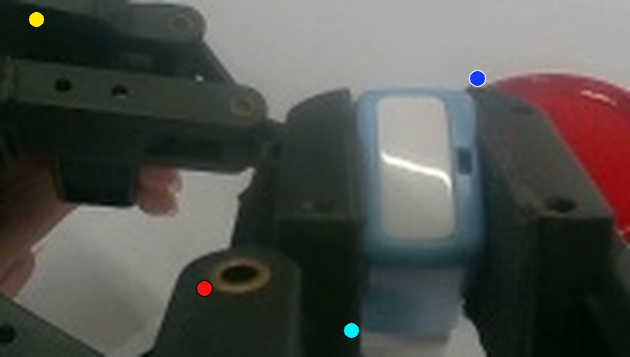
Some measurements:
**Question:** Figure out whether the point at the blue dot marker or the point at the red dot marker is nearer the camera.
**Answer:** The point at the red dot marker

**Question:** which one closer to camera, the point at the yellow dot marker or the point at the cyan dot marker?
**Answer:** The point at the cyan dot marker

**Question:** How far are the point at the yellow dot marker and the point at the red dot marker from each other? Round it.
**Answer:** 0.10 meters

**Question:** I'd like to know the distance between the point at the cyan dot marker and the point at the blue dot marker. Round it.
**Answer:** 0.22 meters

